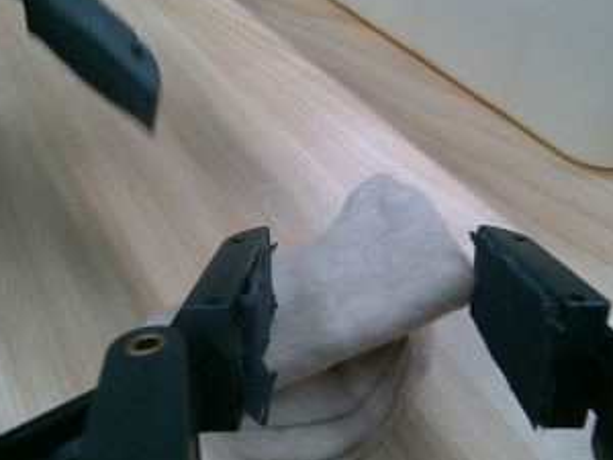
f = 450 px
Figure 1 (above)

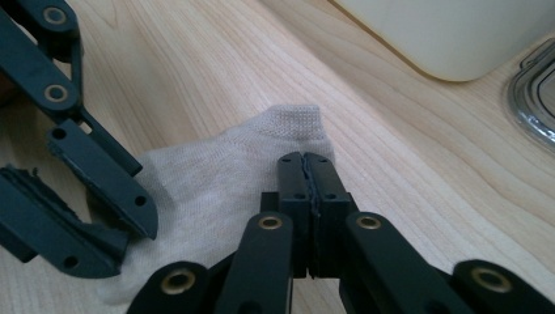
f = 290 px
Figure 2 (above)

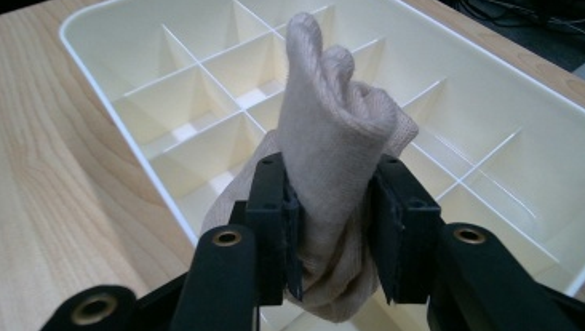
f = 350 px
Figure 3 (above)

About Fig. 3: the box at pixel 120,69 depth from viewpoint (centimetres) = 26.5
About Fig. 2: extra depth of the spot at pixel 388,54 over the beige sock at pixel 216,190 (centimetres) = 7.9
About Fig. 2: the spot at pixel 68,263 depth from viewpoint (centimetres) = 7.5
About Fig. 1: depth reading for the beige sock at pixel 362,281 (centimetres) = 9.6
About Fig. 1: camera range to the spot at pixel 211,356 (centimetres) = 6.9
